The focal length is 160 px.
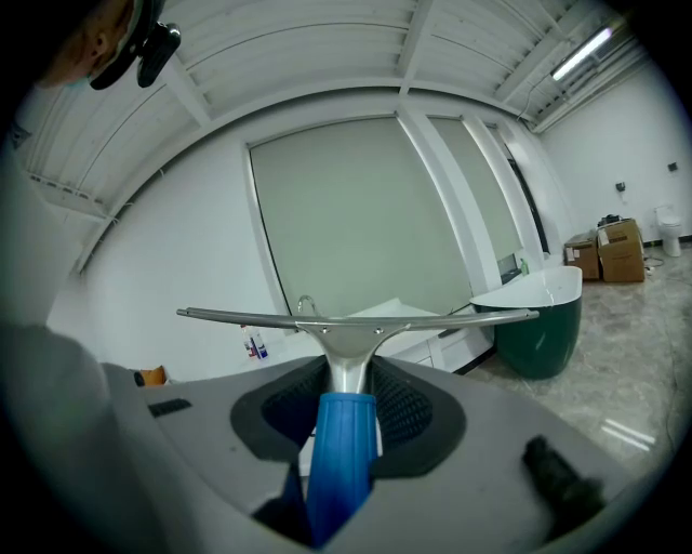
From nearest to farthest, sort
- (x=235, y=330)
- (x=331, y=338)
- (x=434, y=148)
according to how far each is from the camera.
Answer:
1. (x=331, y=338)
2. (x=235, y=330)
3. (x=434, y=148)

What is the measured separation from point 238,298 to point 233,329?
23.2cm

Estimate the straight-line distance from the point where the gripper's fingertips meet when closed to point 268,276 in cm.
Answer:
111.2

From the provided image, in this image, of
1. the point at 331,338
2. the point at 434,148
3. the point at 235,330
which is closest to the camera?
the point at 331,338

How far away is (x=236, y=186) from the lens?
102.3 centimetres

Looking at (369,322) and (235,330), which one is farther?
(235,330)

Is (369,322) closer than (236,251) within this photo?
Yes

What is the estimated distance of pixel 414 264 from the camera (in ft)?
4.191

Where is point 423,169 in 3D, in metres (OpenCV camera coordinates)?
(0.724, -1.021, 1.319)

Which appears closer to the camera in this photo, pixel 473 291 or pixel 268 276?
pixel 268 276

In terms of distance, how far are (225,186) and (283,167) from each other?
0.525 metres

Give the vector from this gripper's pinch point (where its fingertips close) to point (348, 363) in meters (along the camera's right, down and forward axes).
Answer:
(0.008, -0.001, -0.016)

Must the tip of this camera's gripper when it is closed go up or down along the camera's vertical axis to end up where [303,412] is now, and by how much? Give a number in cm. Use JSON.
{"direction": "down", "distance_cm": 1.9}

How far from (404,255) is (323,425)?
1.320m

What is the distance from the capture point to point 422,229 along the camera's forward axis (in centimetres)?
129.3

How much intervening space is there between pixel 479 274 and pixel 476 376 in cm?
85.9

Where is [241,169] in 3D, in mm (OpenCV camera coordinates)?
(-850, -853, 1031)

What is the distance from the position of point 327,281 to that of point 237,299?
25.90 inches

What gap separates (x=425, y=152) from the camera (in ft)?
4.099

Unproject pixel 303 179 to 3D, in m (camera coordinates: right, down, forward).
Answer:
(-0.379, -0.823, 1.243)

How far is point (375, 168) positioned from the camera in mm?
1287

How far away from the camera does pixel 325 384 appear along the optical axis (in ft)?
0.284

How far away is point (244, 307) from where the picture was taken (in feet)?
3.249

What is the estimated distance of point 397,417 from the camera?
0.220ft

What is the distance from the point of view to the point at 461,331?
3.527ft

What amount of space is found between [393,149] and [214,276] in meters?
1.880

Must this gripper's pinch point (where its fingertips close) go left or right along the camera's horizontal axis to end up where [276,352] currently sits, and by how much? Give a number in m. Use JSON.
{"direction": "left", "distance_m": 0.404}
